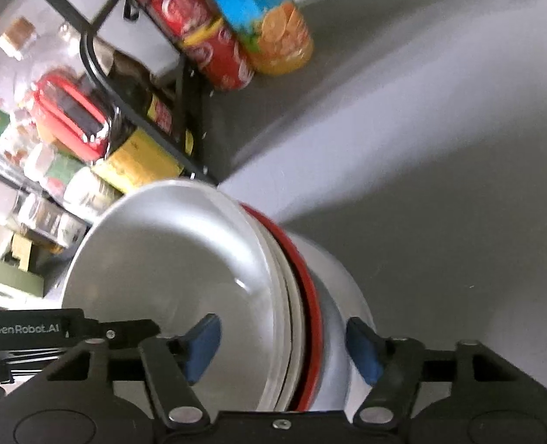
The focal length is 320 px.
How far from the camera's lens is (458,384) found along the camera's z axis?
5.9cm

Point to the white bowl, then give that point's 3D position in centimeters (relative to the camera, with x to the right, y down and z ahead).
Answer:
(167, 253), at (-6.5, 1.9, 19.3)

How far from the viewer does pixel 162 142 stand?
27.3 cm

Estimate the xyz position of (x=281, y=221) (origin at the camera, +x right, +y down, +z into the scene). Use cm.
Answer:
(0.7, 0.0, 28.6)

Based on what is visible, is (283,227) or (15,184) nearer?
(283,227)

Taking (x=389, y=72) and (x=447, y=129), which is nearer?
(x=447, y=129)

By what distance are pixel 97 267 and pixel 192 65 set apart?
0.292 m

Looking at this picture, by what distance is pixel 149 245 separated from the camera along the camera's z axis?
18.9cm

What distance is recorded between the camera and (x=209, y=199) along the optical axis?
157 mm

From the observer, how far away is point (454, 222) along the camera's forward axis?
223mm

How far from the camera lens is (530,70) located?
0.238 metres

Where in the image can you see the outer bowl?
[337,287]

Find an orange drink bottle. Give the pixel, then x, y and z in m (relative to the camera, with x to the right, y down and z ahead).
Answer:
[268, 14], at (-0.006, -0.219, 0.289)

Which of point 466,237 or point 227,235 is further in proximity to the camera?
point 466,237

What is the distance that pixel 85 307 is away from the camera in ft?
0.581

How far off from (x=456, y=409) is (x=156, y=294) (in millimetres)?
185

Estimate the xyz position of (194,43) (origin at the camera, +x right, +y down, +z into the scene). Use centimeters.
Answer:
(-9.0, -20.6, 32.4)

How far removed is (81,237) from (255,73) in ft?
1.064

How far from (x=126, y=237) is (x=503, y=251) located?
0.864 feet

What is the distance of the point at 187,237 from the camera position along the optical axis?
7.38 inches
